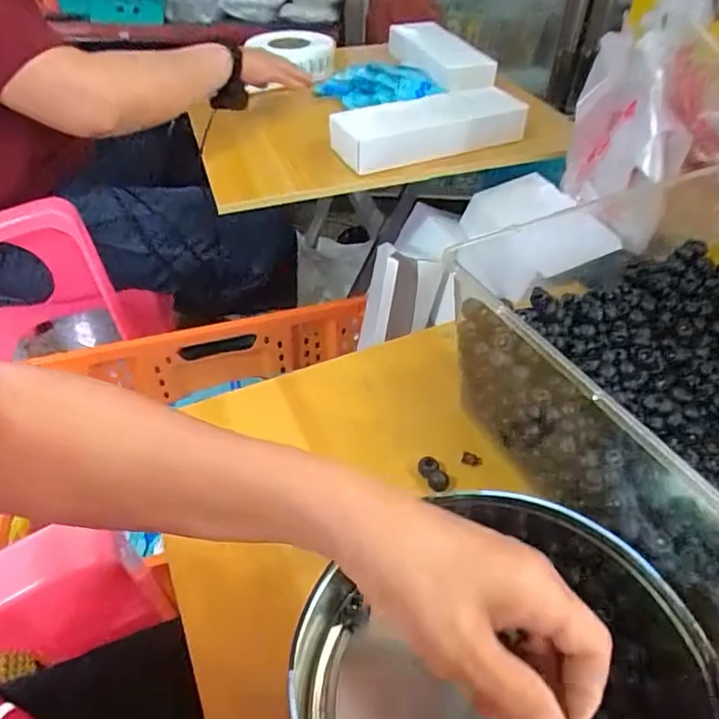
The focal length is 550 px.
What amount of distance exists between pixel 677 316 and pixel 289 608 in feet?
1.264

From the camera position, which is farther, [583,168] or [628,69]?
[583,168]

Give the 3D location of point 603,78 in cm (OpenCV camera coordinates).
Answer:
(25.8, -29.8, 58.0)

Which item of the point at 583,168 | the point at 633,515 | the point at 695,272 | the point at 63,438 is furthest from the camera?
the point at 583,168

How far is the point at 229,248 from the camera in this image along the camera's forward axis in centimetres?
89.8

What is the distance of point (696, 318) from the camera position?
1.513 ft

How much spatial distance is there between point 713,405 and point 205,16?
63.09 inches

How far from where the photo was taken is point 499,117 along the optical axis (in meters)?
0.772

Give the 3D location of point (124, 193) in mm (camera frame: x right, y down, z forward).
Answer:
(-370, -261, 862)

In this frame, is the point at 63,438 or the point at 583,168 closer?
the point at 63,438

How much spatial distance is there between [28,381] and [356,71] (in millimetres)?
883

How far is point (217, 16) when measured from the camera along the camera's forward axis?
1.498 metres

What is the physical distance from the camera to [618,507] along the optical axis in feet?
1.081

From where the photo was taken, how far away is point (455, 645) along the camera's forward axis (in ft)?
0.711

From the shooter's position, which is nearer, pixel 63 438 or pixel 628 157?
pixel 63 438

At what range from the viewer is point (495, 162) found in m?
0.788

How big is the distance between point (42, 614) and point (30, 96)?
23.28 inches

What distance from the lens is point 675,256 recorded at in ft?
1.585

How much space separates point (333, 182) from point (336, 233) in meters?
0.672

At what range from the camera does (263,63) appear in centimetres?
81.9

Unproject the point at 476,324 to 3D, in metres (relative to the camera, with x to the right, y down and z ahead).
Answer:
(0.087, -0.026, 0.407)

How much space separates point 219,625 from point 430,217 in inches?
26.44

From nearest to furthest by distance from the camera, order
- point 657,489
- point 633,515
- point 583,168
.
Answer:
1. point 633,515
2. point 657,489
3. point 583,168
